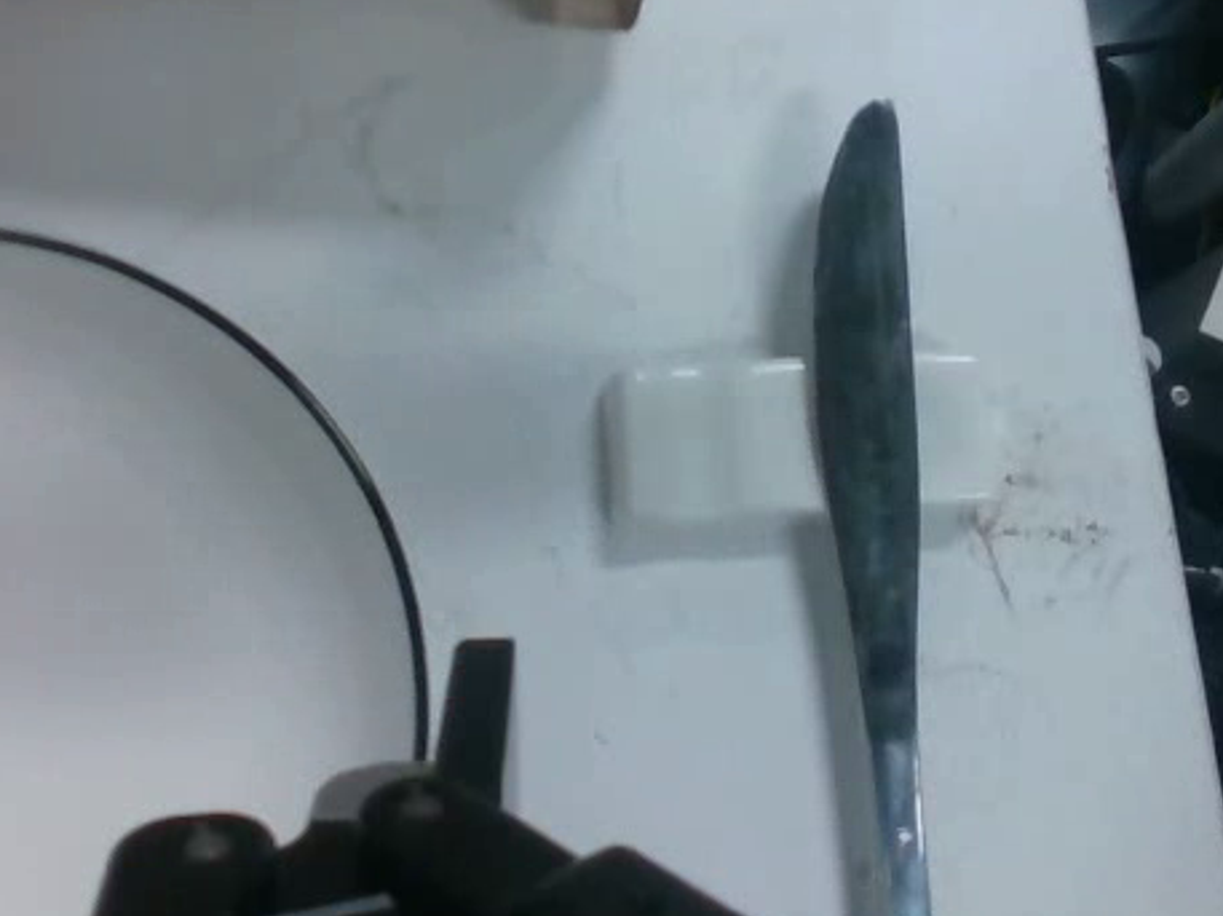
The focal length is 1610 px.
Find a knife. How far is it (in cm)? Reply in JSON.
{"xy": [868, 451], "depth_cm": 29.7}
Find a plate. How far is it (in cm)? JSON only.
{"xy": [9, 641], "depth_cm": 29.7}
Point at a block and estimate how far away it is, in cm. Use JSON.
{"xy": [689, 445], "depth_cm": 29.9}
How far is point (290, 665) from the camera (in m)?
0.298
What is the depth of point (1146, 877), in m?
0.303
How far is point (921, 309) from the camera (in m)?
0.323
